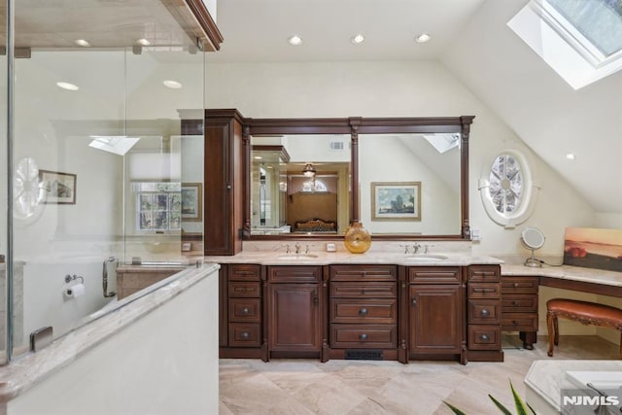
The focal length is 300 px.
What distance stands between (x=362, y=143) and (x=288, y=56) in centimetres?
123

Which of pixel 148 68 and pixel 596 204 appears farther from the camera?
pixel 596 204

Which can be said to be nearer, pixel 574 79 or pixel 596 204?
pixel 574 79

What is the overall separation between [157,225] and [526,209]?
3697mm

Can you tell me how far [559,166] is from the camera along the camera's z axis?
309 centimetres

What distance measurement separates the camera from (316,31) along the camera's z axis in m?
2.79

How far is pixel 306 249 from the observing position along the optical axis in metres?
3.27

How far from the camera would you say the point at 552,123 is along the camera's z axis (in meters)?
2.77

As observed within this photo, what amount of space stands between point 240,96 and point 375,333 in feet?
9.32

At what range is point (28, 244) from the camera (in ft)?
5.99

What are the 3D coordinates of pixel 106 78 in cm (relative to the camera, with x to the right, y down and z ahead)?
(-169, -107, 247)

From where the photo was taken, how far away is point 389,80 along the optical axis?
3.33 meters

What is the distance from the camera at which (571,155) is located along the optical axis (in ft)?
9.35

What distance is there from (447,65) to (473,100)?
0.48m

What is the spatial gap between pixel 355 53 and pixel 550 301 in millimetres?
3105

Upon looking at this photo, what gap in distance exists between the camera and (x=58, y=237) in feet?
7.22

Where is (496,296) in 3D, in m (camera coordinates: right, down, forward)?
(1.65, 0.80, 2.66)

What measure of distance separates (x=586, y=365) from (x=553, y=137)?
2499 mm

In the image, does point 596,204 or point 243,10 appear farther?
point 596,204

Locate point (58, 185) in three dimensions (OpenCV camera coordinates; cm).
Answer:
(-185, -16, 219)

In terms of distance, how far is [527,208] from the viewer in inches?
128
